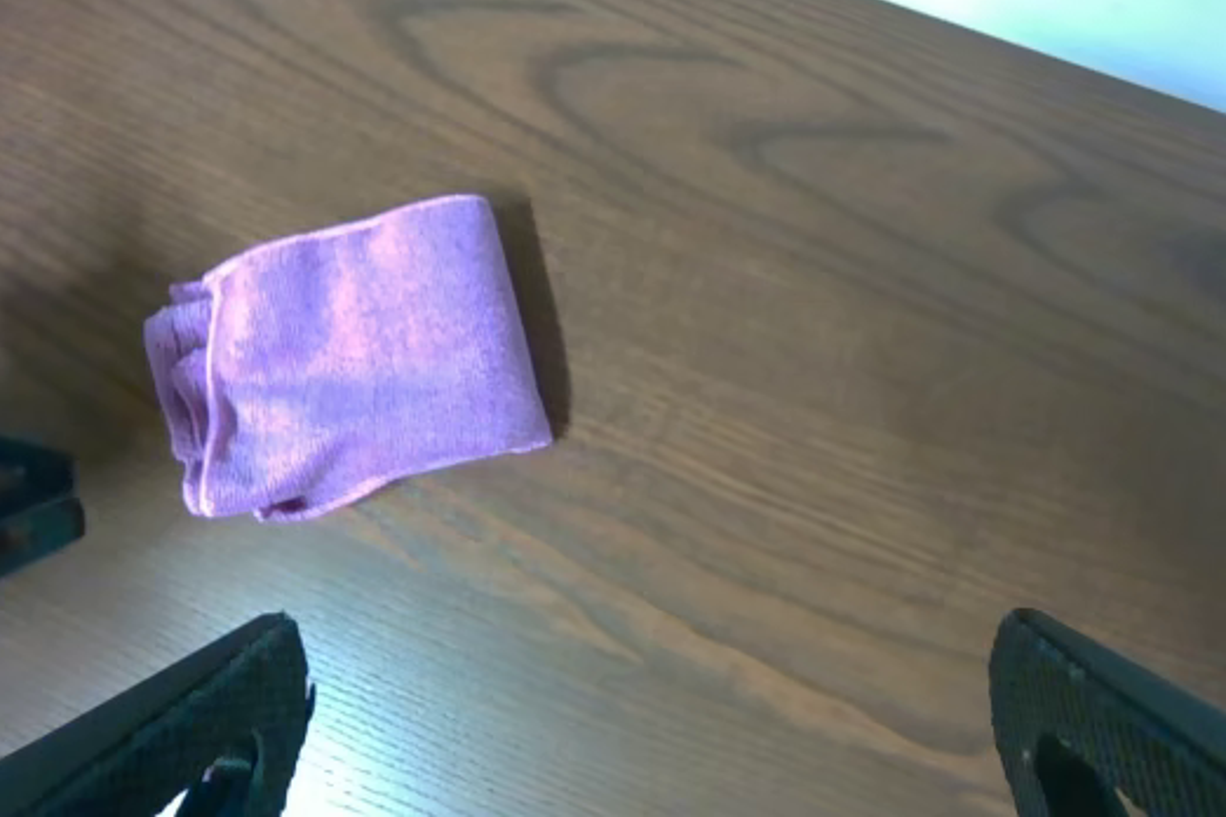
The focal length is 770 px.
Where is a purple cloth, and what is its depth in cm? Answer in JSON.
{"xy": [339, 350], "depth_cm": 34.3}
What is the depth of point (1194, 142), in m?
0.375
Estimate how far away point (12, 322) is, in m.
0.360
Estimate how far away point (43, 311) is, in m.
0.361
